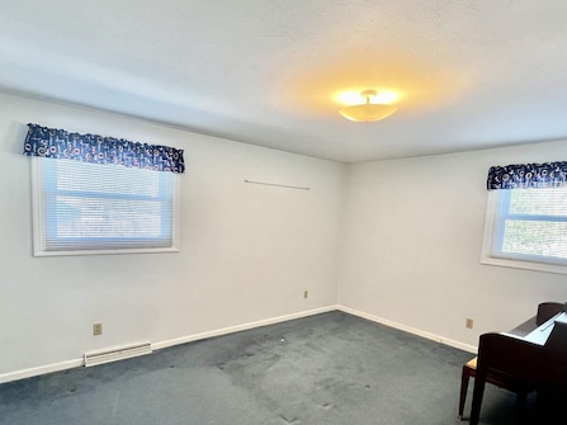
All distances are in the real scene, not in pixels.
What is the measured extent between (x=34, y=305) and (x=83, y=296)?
0.36 metres

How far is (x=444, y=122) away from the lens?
2.90 meters

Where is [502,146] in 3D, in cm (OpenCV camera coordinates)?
(230, -67, 367)

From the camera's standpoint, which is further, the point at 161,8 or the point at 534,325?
the point at 534,325

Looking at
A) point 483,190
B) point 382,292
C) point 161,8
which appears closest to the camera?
point 161,8

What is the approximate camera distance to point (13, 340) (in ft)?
8.28

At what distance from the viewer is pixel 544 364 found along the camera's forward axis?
183 cm

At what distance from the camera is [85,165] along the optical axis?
9.53 feet

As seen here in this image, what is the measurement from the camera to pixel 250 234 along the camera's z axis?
4060 millimetres

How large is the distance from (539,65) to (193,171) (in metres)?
2.89

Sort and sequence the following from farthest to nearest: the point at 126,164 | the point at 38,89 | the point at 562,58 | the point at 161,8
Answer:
the point at 126,164
the point at 38,89
the point at 562,58
the point at 161,8

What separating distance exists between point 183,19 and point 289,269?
3.45 m

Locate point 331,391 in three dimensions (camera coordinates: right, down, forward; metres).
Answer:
(0.40, 1.51, 2.64)

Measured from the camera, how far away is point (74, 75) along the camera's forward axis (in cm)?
217

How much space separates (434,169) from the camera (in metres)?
4.19

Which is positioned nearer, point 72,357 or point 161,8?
point 161,8

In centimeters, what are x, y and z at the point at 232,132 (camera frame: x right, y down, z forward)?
(-54, -81, 352)

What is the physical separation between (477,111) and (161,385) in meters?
3.28

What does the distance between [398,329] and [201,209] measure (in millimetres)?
2963

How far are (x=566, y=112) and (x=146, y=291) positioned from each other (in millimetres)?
3825

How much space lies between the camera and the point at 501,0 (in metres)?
1.35

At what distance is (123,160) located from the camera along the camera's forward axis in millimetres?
3019
